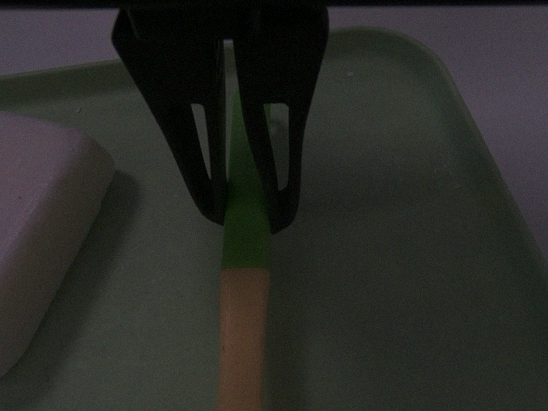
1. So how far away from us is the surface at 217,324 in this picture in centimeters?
11.9 centimetres
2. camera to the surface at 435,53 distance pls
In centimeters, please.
17.1 centimetres
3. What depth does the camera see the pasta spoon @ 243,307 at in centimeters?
12.0 centimetres
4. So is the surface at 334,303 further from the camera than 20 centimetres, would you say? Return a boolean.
false
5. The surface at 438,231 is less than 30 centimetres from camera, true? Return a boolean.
true
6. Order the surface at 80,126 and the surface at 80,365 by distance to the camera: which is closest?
the surface at 80,365
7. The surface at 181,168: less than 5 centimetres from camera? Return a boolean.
false
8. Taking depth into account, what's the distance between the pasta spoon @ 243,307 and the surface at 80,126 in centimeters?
10.5 centimetres
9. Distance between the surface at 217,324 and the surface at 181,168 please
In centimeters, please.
5.1 centimetres
